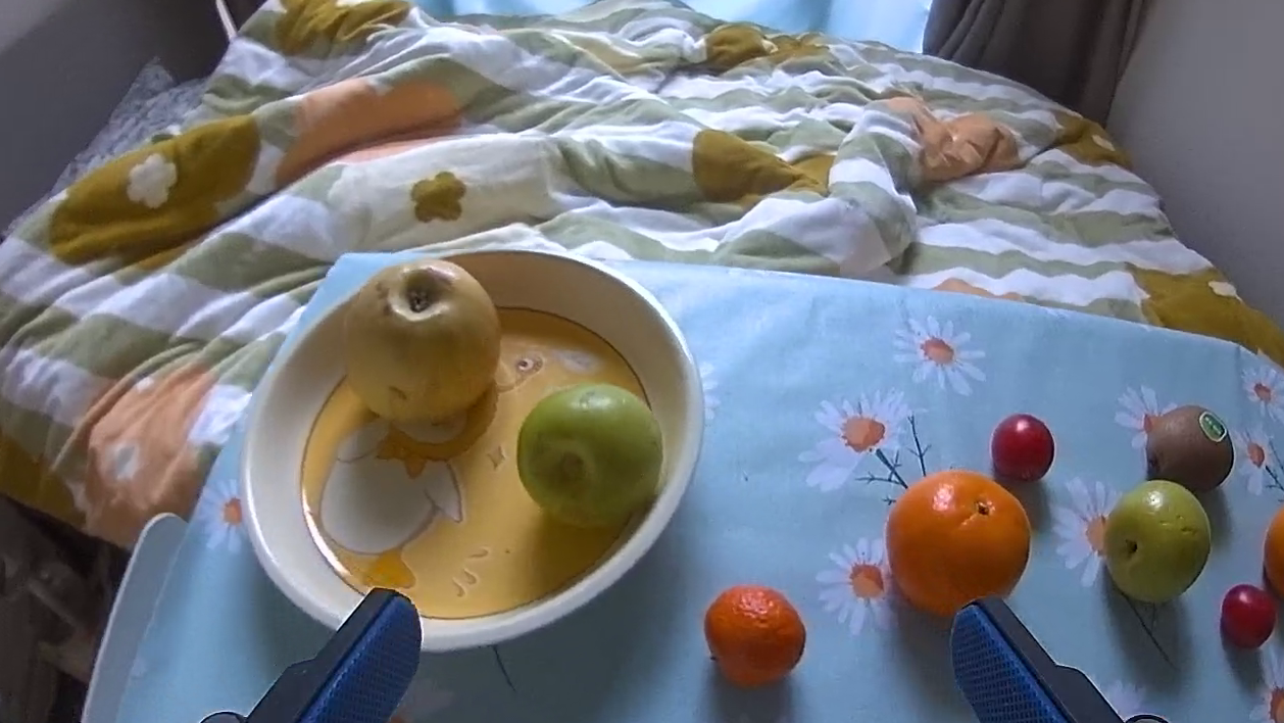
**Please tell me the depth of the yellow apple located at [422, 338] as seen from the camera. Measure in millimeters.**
Approximately 230 mm

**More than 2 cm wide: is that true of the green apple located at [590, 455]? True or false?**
True

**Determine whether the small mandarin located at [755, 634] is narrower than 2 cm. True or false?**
False

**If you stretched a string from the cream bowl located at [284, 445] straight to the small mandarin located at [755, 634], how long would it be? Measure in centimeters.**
Approximately 21.7 cm

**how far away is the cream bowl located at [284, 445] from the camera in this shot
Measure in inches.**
Approximately 9.5 in

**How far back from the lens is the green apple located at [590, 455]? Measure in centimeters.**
Approximately 20.8 cm

